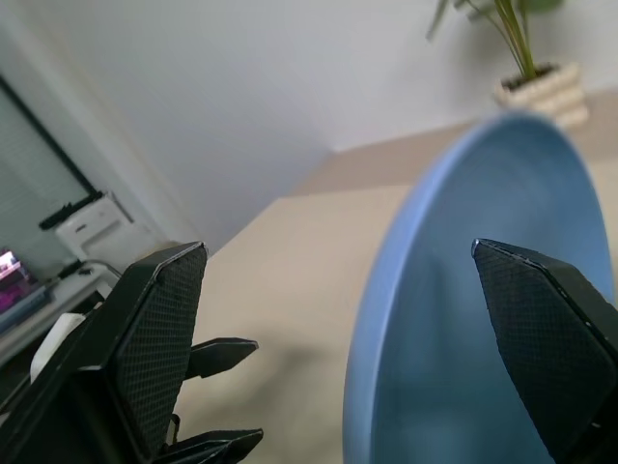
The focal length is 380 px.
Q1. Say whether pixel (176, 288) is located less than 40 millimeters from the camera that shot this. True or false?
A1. false

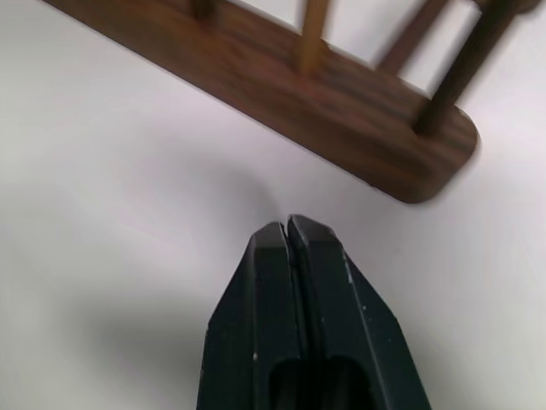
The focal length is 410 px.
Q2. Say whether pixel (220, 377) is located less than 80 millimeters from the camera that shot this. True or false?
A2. true

